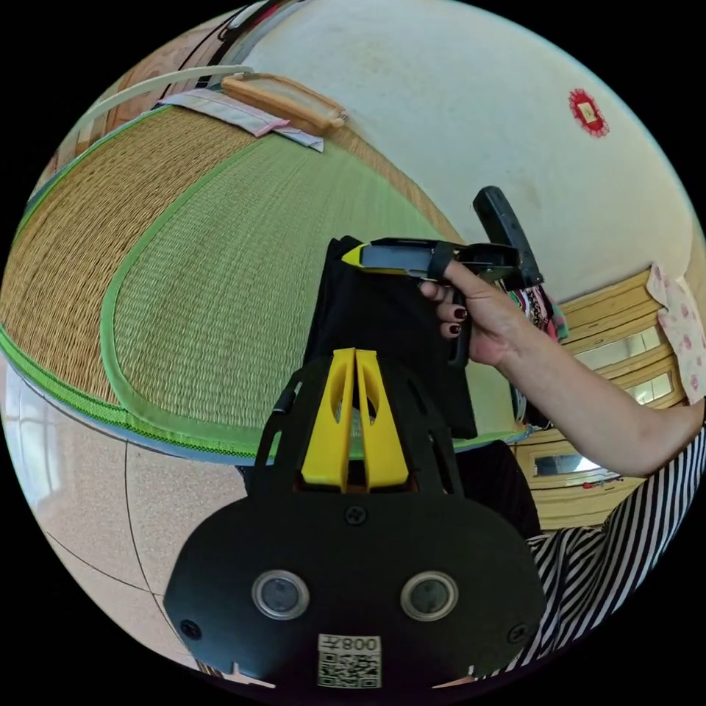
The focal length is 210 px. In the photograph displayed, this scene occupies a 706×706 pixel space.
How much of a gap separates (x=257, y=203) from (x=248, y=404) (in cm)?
22.3

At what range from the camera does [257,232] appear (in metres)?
0.178

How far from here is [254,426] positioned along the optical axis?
5.54 inches

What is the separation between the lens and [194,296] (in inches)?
5.05

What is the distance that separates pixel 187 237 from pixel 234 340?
0.355ft

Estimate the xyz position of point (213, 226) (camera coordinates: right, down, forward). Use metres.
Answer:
(-0.138, -0.130, 0.145)

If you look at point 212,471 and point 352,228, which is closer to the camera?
point 352,228

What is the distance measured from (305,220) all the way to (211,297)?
16.9 centimetres

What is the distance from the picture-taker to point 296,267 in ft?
0.670

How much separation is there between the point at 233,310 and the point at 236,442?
103 millimetres

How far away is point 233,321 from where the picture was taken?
0.485ft

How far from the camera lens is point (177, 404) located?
4.20 inches

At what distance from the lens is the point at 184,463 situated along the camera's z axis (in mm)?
438

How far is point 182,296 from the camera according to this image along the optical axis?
0.121 m

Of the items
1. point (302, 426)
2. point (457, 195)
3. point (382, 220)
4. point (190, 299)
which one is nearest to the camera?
point (302, 426)

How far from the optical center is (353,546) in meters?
0.040

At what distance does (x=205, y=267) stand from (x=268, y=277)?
60mm

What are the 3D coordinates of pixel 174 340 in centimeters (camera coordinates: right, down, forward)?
(-13.0, -1.5, 11.3)

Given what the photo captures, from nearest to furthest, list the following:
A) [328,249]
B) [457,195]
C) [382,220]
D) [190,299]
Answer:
1. [190,299]
2. [328,249]
3. [382,220]
4. [457,195]

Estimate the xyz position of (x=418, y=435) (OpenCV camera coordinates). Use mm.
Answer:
(23, 28, 75)

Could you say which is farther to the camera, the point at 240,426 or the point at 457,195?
the point at 457,195

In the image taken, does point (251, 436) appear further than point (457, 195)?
No

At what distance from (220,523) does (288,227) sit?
0.268 metres
